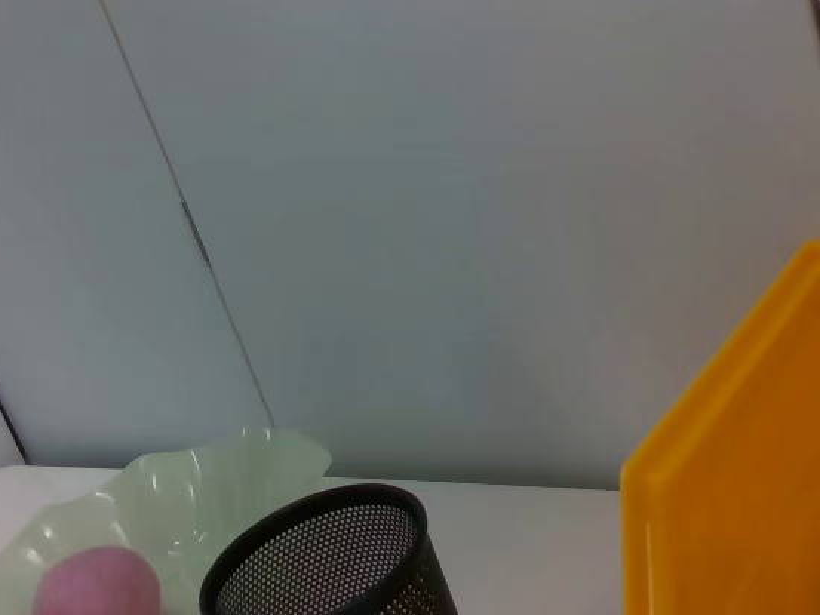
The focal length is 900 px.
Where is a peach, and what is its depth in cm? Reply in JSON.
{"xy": [98, 587], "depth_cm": 46.2}
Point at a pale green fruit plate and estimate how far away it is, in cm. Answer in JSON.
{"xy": [220, 489], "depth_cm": 58.3}
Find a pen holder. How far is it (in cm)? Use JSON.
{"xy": [332, 556], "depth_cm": 35.3}
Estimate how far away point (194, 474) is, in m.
0.59
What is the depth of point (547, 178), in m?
0.44
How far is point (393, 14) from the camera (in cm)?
45.8
